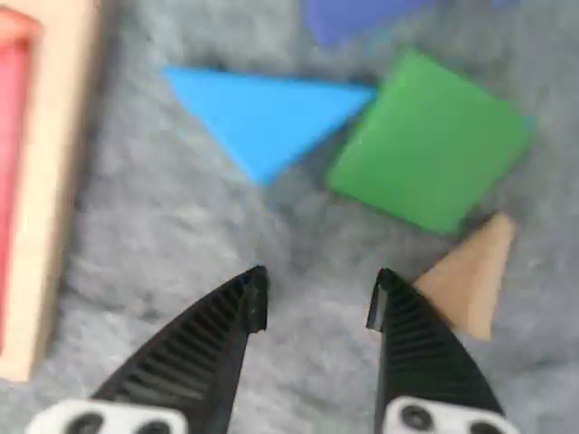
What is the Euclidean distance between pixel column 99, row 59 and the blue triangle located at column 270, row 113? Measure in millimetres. 44
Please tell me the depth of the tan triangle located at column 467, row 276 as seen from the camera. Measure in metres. 0.103
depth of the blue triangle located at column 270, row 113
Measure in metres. 0.091
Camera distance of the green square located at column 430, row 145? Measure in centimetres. 9.6
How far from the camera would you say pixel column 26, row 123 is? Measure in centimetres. 9.6
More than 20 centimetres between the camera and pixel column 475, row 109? No.
